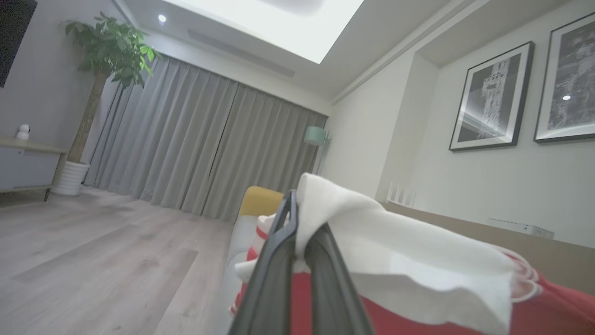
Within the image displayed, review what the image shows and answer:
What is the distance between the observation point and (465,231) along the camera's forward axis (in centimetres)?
102.9

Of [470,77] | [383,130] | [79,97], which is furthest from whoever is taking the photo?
[79,97]

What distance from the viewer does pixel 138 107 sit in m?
3.124

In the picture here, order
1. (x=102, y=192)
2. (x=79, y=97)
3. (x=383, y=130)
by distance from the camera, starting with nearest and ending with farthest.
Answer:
(x=383, y=130) < (x=79, y=97) < (x=102, y=192)

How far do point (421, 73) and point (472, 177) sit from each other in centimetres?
99.9

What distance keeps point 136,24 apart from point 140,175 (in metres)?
2.040

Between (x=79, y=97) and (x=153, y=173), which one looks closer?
(x=79, y=97)

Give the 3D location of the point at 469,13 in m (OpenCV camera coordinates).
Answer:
(1.085, -1.043, 1.365)

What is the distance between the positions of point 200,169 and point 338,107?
2227 mm

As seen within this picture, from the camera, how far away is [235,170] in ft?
11.264

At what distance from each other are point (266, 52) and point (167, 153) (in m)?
1.960

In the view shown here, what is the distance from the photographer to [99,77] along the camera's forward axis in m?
2.387

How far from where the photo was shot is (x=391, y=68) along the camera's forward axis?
214.2cm

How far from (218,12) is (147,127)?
1.819 metres

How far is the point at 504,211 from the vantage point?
1.116 metres

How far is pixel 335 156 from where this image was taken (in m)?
2.894

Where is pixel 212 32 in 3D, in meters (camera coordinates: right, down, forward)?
(-1.105, -1.885, 2.887)

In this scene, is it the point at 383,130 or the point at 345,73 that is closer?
the point at 383,130

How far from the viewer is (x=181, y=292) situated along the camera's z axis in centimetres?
133.6

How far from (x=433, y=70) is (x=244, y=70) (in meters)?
2.577

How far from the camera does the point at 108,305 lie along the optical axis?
1042 mm

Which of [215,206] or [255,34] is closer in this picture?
[255,34]

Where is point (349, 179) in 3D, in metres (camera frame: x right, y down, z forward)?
(0.529, 0.017, 2.301)
